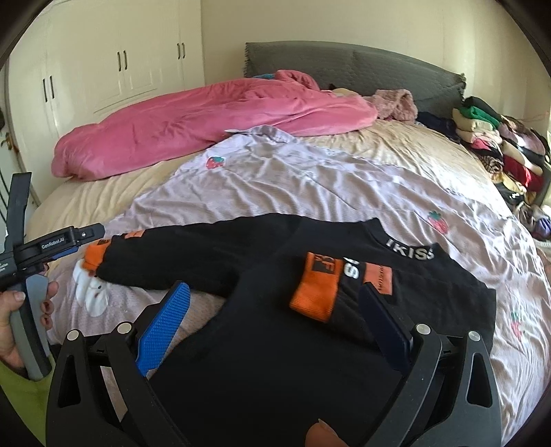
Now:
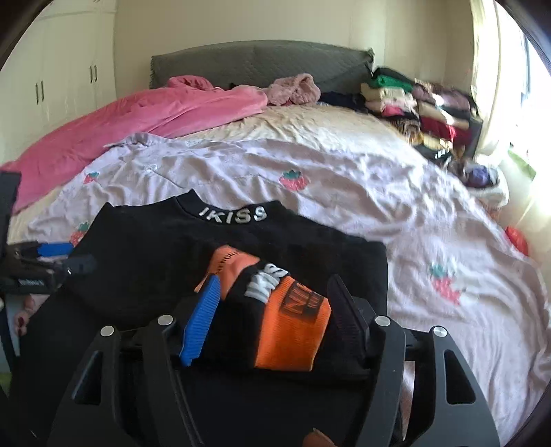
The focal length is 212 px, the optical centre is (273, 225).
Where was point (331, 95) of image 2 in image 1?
[426, 116]
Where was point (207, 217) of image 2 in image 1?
[394, 249]
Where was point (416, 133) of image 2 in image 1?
[499, 171]
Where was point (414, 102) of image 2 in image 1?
[500, 139]
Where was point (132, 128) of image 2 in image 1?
[255, 118]
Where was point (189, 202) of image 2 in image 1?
[376, 230]
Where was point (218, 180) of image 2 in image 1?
[386, 209]
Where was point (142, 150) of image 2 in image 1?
[278, 147]
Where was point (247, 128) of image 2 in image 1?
[370, 144]
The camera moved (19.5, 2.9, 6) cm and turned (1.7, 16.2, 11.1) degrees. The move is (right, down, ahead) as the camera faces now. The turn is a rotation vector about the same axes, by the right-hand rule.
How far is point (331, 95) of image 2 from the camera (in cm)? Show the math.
Same point in image 1: (426, 116)
Lens distortion: too large to triangulate
Depth ≈ 147.1 cm
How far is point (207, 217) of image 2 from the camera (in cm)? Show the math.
Same point in image 1: (394, 249)
Lens distortion: too large to triangulate
Depth ≈ 27.8 cm
